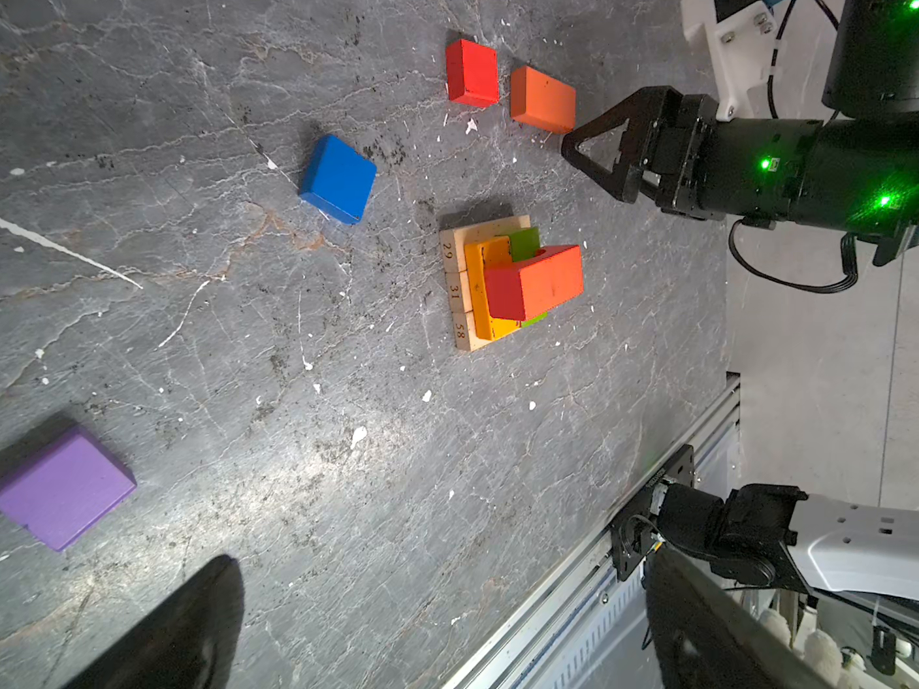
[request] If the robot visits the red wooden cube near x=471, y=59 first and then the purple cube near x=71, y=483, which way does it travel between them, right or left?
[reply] left
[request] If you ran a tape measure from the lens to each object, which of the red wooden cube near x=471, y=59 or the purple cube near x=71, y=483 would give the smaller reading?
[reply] the purple cube
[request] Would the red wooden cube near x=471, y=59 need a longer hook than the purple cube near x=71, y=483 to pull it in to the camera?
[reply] yes
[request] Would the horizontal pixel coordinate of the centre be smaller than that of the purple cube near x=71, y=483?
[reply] no
